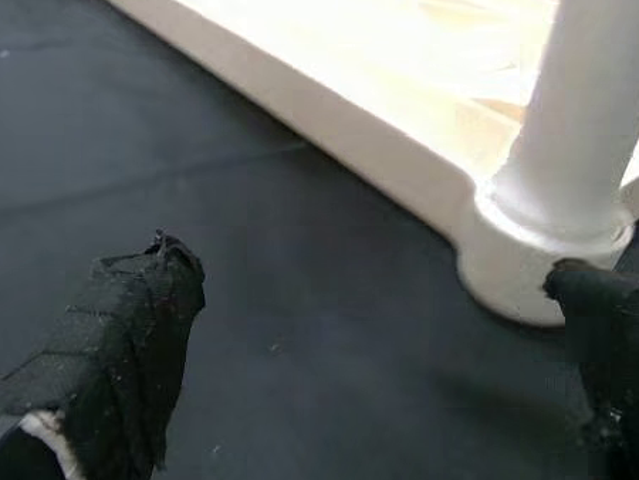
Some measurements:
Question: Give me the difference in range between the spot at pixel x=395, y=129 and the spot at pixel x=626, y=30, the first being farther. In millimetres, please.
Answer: 87 mm

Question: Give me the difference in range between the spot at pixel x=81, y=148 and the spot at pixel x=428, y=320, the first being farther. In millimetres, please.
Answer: 79 mm

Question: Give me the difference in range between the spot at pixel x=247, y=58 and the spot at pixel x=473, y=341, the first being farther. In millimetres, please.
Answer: 131 mm

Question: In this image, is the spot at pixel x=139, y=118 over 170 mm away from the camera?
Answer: yes

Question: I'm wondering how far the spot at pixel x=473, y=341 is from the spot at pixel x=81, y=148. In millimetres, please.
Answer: 190 mm

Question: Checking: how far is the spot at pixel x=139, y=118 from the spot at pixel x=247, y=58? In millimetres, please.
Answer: 65 mm

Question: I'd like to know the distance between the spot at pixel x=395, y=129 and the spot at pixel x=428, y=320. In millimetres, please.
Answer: 83 mm

